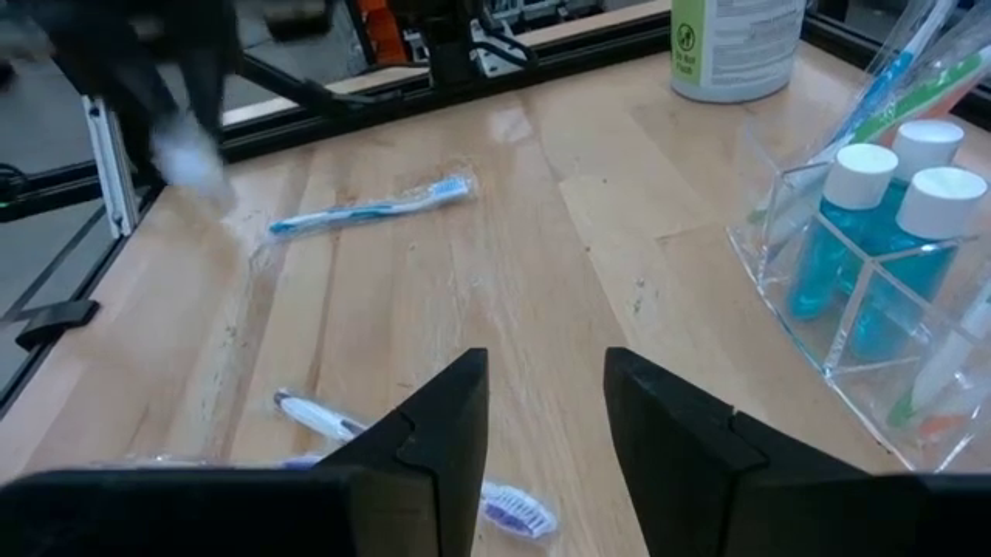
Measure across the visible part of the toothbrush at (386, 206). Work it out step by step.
Real size ~ 18.3 cm
Opposite edges: (274, 235), (470, 185)
Apparent size = sqrt((470 - 274)**2 + (235 - 185)**2) = 202 px
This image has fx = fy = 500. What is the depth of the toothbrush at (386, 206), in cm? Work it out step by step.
Depth = focal length * real size / apparent size = 500 * 18.3 / 202 = 45.3 cm
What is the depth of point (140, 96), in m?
0.211
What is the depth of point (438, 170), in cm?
47.1
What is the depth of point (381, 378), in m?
0.303
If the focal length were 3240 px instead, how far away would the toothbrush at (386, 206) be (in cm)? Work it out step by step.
Depth = focal length * real size / apparent size = 3240 * 18.3 / 202 = 293.5 cm
